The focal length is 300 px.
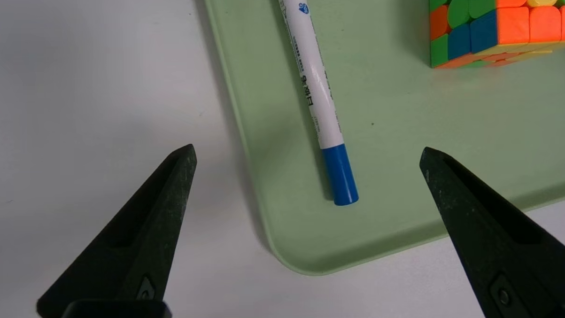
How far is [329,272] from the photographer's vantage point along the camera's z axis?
0.656ft

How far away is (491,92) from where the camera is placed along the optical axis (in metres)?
0.22

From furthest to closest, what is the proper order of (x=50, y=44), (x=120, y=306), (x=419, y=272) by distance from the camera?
(x=419, y=272)
(x=50, y=44)
(x=120, y=306)

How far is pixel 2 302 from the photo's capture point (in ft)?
0.60

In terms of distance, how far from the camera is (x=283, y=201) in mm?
202

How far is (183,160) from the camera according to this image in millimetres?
109

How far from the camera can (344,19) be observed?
201 millimetres

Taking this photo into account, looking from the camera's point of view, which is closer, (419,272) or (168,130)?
(168,130)

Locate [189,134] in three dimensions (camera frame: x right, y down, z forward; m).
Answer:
(-0.059, -0.015, 0.193)

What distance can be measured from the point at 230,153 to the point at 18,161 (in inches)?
4.99

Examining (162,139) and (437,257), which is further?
(437,257)

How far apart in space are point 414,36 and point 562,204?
0.17 metres

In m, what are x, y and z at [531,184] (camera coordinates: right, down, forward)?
(0.187, 0.019, 0.225)

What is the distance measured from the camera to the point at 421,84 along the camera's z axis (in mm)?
210

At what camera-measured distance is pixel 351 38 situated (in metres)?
0.20

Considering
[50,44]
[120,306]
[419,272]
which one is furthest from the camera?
[419,272]

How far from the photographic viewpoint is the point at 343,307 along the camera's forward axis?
0.698 feet

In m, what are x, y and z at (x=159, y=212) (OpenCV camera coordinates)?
(-0.034, 0.015, 0.085)

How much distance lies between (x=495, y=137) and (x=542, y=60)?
66mm

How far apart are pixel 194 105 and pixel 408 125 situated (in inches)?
5.72

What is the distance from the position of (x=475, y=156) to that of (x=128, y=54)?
0.804 feet

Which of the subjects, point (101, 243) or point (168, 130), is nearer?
point (101, 243)

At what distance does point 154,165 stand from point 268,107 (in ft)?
0.27
